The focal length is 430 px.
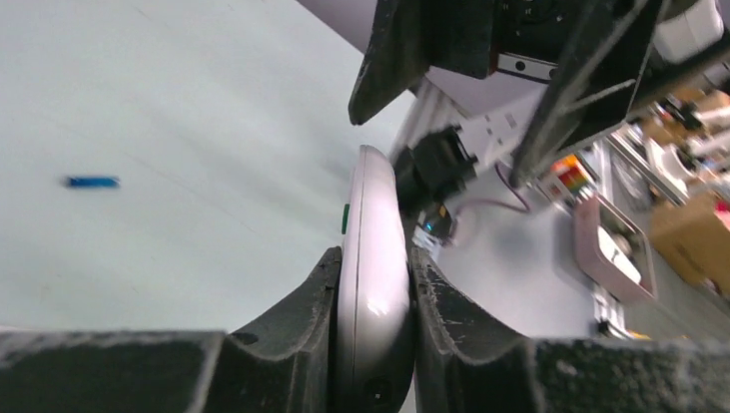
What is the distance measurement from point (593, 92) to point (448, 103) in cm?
69.0

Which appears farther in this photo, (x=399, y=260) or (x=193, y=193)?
(x=193, y=193)

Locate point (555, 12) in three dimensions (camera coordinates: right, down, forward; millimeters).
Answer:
(97, -99, 211)

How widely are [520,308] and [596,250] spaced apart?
237mm

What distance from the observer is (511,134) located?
52.1 centimetres

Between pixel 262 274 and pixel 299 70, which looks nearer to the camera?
pixel 262 274

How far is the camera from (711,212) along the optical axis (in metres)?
2.655

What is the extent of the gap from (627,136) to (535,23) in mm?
1304

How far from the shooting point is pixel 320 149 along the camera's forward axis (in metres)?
0.626

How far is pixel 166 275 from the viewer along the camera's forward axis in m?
0.440

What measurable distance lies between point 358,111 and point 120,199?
0.334 meters

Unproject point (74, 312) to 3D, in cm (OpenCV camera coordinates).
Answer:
(-25.4, 9.3, 38.7)

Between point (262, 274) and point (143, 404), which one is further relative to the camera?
point (262, 274)

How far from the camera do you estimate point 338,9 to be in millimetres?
790

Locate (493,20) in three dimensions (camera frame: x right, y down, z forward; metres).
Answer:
(0.070, -0.101, 0.228)

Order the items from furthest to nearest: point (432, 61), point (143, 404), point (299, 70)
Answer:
1. point (299, 70)
2. point (432, 61)
3. point (143, 404)

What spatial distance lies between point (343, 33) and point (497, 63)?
0.633 meters

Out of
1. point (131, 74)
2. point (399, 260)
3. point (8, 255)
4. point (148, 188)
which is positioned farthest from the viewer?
point (131, 74)

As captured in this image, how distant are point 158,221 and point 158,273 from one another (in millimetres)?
57

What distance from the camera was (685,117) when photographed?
1190mm

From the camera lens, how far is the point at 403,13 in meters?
0.228

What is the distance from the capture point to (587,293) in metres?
0.815

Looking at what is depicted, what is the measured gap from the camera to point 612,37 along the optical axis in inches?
6.46
